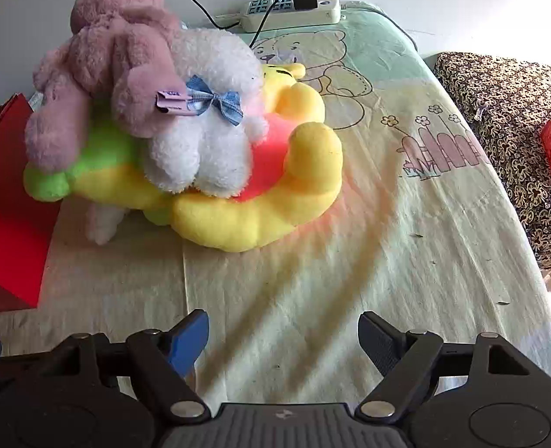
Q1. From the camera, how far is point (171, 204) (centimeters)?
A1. Around 20.5cm.

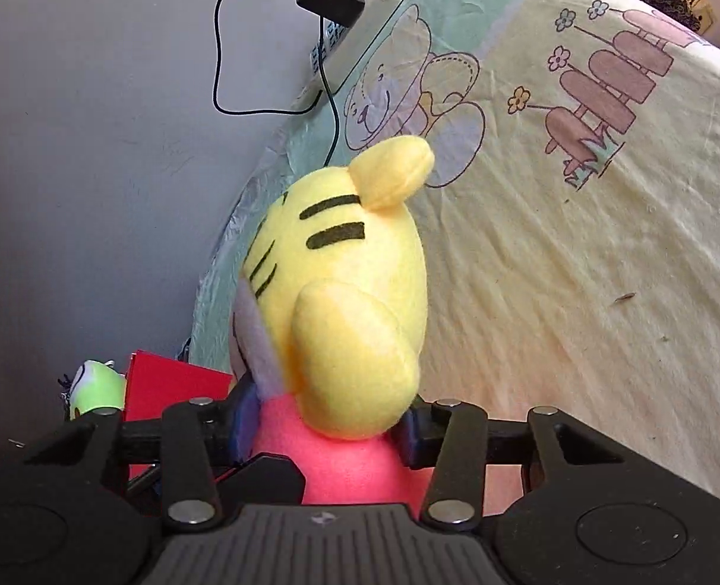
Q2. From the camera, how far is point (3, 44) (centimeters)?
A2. Around 43.1cm.

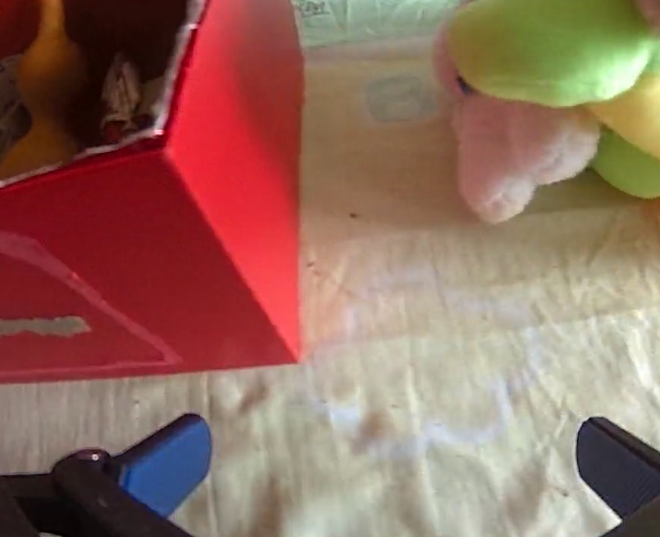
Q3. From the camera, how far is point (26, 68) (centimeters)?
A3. Around 24.2cm.

